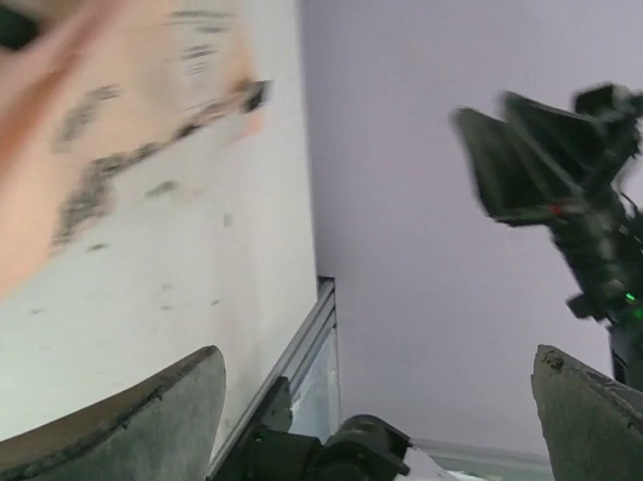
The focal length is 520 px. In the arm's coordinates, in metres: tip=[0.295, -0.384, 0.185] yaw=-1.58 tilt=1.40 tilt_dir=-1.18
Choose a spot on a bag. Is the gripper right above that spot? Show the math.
Bag: at (38, 96)
Spot straight below the gripper: left of the picture
Gap right in the picture ≈ 0.053 m
Gap up in the picture ≈ 0.061 m
Picture right, in the arm's axes = (cos(yaw), sin(yaw)) = (cos(-1.58), sin(-1.58)) = (-0.009, -1.000)
Picture up, in the arm's axes = (-sin(yaw), cos(yaw)) = (1.000, -0.009)
Move = gap right × picture right + gap up × picture up = 0.053 × (-0.009, -1.000) + 0.061 × (1.000, -0.009) = (0.061, -0.054) m
Goal = tip + move = (0.295, -0.384) + (0.061, -0.054) = (0.356, -0.438) m
Distance to move = √(0.061² + (-0.054)²) = 0.081 m
Lined up (within 0.02 m)? 0.081 ≥ 0.02, so no
